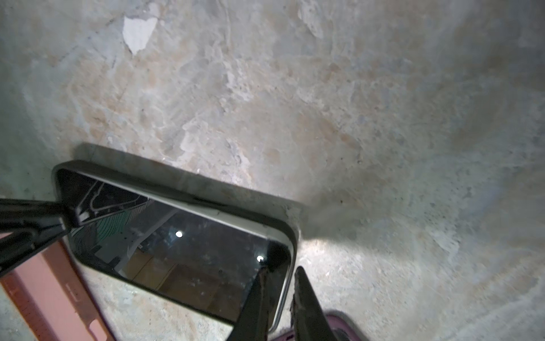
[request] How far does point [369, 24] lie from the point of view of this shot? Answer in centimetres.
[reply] 7.8 cm, roughly.
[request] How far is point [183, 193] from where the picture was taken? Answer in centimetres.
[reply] The depth is 11.4 cm.
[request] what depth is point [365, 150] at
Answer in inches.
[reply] Its depth is about 3.6 in.
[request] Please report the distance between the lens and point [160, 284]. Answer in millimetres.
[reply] 128 mm or so.
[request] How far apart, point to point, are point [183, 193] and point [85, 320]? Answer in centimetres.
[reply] Looks like 14.2 cm.
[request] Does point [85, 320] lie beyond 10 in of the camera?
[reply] no
